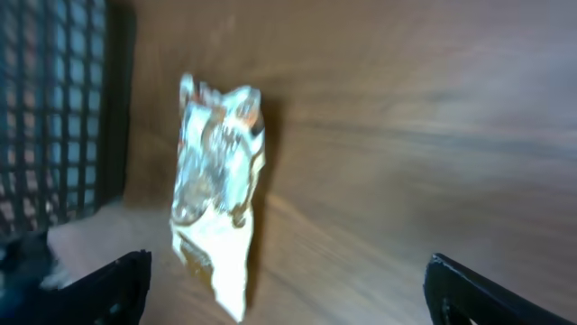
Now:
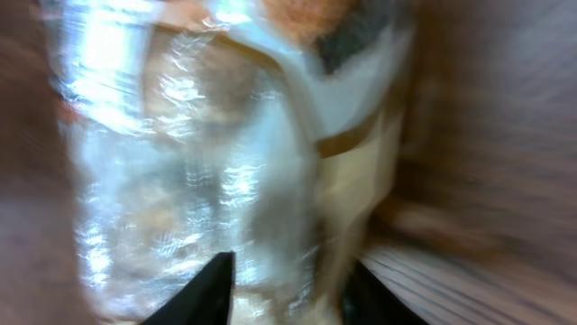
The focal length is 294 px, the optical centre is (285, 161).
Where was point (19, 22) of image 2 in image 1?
[164, 137]
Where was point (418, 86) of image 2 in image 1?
[271, 164]
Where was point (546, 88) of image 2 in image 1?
[296, 165]
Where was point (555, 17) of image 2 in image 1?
[294, 148]
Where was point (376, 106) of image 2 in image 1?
[263, 170]
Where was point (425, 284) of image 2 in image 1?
[279, 231]
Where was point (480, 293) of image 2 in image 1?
[292, 233]
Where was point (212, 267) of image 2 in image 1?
on the gripper
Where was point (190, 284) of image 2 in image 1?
on the gripper
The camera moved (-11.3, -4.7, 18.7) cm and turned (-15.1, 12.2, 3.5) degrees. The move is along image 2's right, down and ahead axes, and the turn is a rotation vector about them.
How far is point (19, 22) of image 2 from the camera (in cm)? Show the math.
Same point in image 1: (164, 137)
Lens distortion: small
Without the rotation = (164, 137) rotated by (15.1, -12.2, -3.5) degrees = (67, 58)
Shift in x = 67 - 19 = 48 px
Pixels from centre = 67 - 285 = -218 px
Depth = (focal length * move right - pixels from centre * move ahead) / shift = (294 * (-11.3) - (-218) * 18.7) / 48 = (-3322.2 - (-4076.6)) / 48 = 754.4 / 48 = 15.7 cm
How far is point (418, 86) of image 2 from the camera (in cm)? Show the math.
Same point in image 1: (271, 164)
Lens distortion: small
Without the rotation = (271, 164) rotated by (15.1, -12.2, -3.5) degrees = (202, 86)
Shift in x = 202 - 418 = -216 px
Pixels from centre = 202 - 285 = -83 px
Depth = (focal length * move right - pixels from centre * move ahead) / shift = (294 * (-11.3) - (-83) * 18.7) / (-216) = (-3322.2 - (-1552.1)) / (-216) = -1770.1 / (-216) = 8.2 cm
